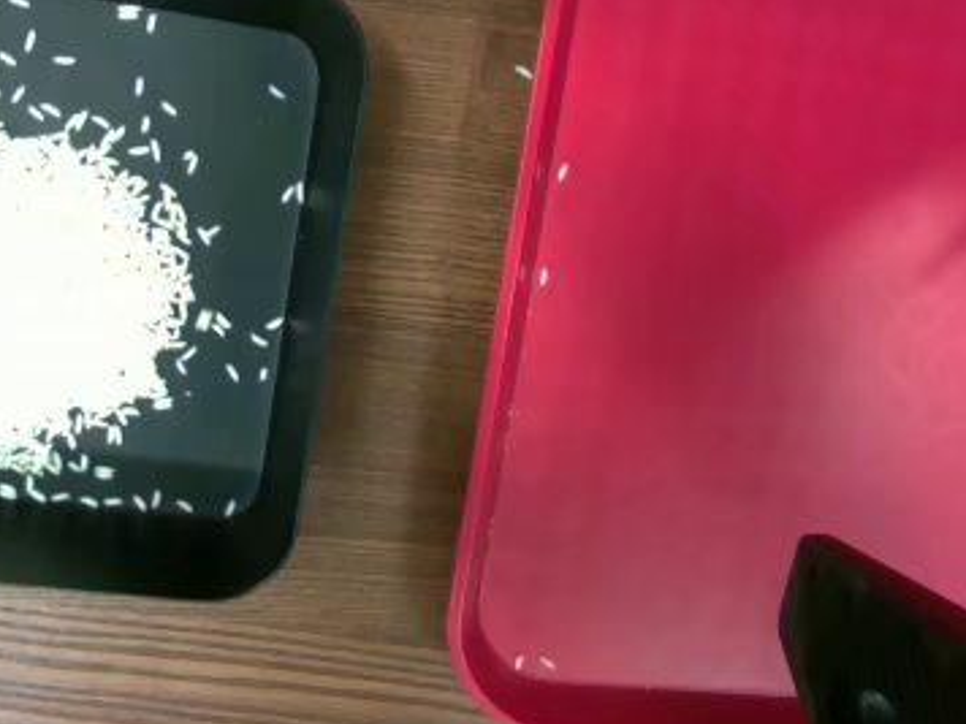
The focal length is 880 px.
1. Give the lateral move that would center the gripper on the red tray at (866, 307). (in centimeters) Return JSON. Positive means right.
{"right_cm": 18.7}
2. Along the approach vector, what's the offset from the TCP to the red tray in centimeters? Return JSON.
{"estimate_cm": 21.6}
